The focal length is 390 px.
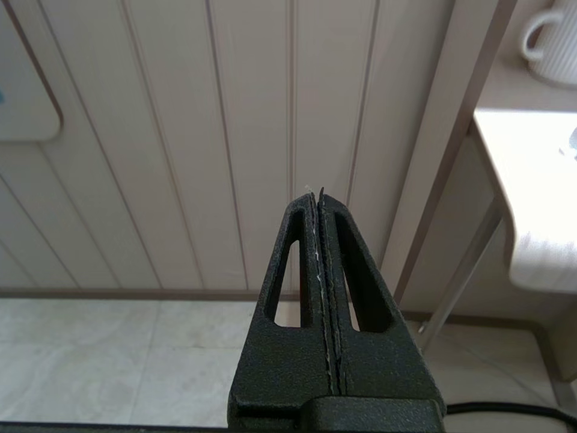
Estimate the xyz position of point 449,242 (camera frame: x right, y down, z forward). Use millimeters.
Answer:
(381, 60, 930)

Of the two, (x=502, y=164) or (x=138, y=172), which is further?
(x=138, y=172)

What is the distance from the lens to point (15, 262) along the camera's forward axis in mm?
1065

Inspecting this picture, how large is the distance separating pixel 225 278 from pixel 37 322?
1.869 feet

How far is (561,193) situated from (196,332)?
950 mm

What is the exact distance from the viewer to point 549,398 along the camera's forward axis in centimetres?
99.0

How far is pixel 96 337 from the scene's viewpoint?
109.0 cm

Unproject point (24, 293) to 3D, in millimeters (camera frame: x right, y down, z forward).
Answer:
(-801, 233, 1178)

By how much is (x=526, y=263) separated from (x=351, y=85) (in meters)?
0.424

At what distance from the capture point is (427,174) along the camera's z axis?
2.030ft

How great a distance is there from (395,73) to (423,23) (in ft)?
0.278

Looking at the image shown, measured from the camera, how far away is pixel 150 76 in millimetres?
673

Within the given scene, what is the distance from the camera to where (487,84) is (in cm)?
54.4

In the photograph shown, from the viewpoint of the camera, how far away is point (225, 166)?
817mm

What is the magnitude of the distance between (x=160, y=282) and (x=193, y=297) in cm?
10.8

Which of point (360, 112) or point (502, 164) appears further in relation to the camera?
point (360, 112)

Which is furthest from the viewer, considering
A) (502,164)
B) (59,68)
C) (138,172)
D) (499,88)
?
(138,172)

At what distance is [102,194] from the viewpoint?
0.877m

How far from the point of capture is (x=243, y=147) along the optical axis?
2.560 ft

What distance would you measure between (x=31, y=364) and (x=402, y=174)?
107.4 centimetres

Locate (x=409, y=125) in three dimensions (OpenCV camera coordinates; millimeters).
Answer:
(227, -169, 738)

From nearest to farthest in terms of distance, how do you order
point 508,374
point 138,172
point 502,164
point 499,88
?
point 502,164
point 499,88
point 138,172
point 508,374

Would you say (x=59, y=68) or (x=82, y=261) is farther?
(x=82, y=261)
